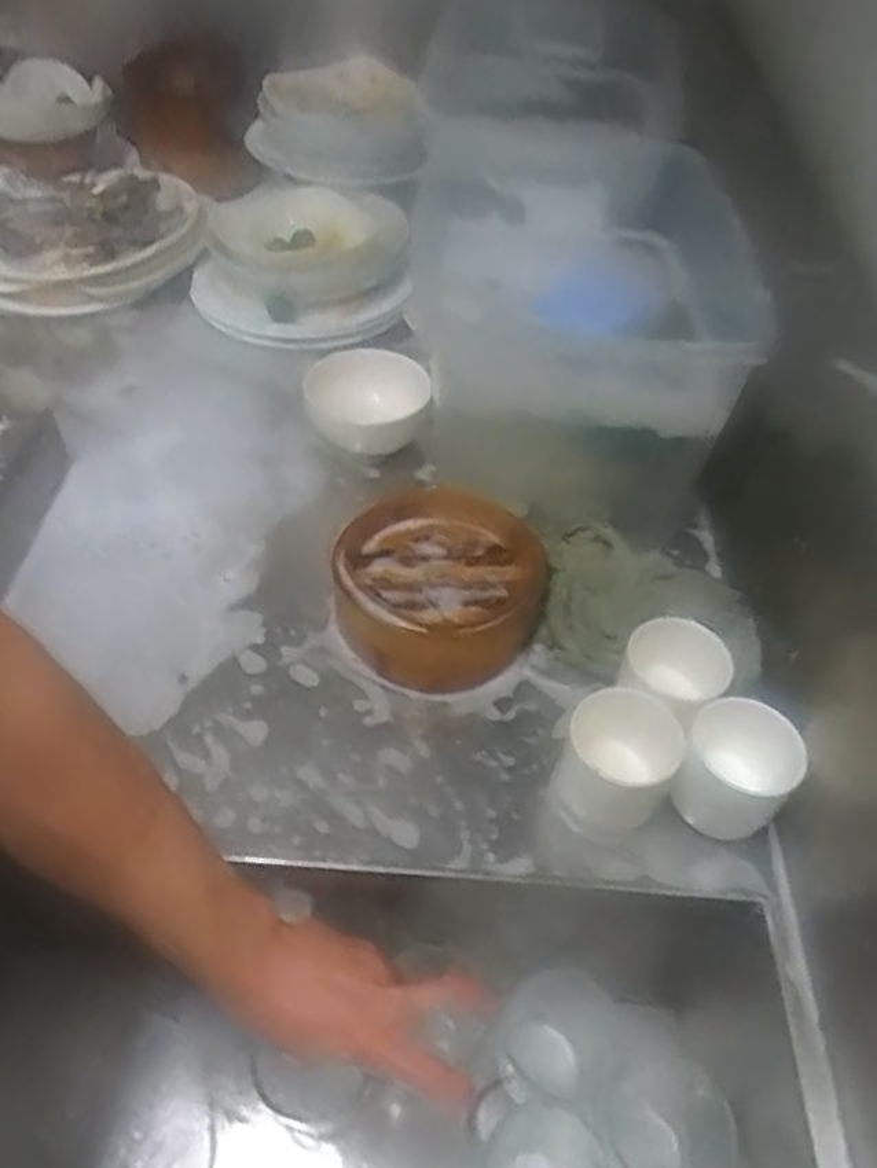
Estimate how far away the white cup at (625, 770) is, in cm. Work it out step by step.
Edges: (641, 691), (593, 834)
True size ~ 9.1 cm
Size in the image = sqrt((641 - 593)**2 + (834 - 691)**2) = 151 px
Focal length ~ 880 px
Distance = focal length * true size / size in the image = 880 * 9.1 / 151 = 53.0 cm
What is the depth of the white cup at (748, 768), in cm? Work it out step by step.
Edges: (733, 696), (733, 841)
True size ~ 8.8 cm
Size in the image = 841 - 696 = 145 px
Distance = focal length * true size / size in the image = 880 * 8.8 / 145 = 53.4 cm
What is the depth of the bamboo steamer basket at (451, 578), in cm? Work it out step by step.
Edges: (332, 589), (548, 589)
True size ~ 15.5 cm
Size in the image = 548 - 332 = 216 px
Distance = focal length * true size / size in the image = 880 * 15.5 / 216 = 63.1 cm
